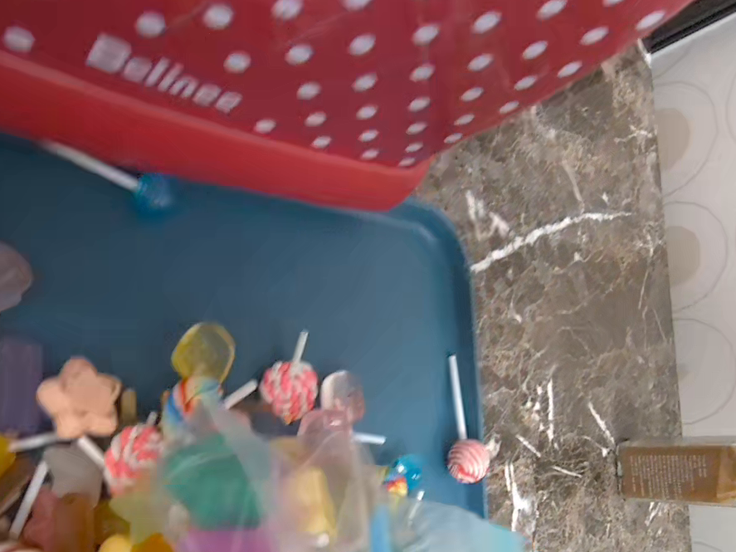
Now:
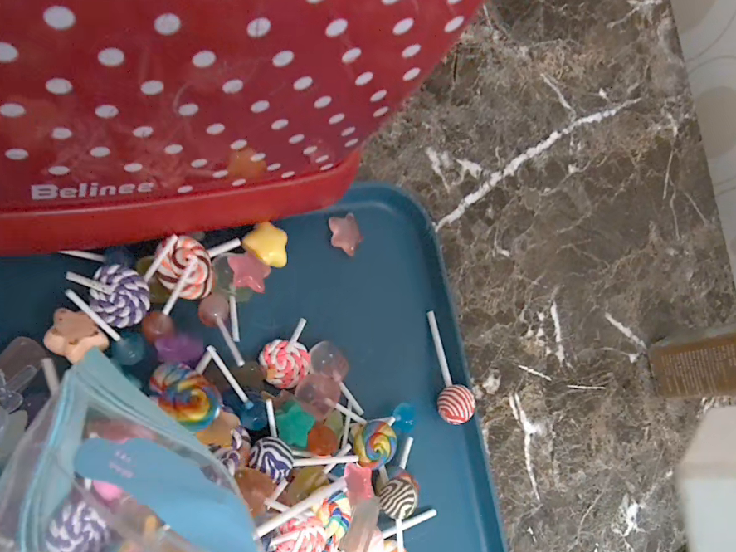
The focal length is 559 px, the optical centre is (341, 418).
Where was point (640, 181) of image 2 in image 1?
[624, 287]
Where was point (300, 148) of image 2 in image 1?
[409, 121]
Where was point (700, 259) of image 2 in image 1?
[659, 373]
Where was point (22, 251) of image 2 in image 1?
[36, 135]
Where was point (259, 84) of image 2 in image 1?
out of view
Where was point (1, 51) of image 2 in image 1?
out of view
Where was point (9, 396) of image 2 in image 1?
out of view
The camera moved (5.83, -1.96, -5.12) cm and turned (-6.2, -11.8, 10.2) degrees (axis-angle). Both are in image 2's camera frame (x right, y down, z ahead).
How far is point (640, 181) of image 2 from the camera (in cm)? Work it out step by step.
Same point in image 1: (624, 287)
Lens distortion: small, but non-square pixels can throw off triangulation
Depth ≈ 44.0 cm
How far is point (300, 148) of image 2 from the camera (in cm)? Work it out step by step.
Same point in image 1: (409, 121)
Lens distortion: small, but non-square pixels can throw off triangulation
Depth ≈ 22.5 cm
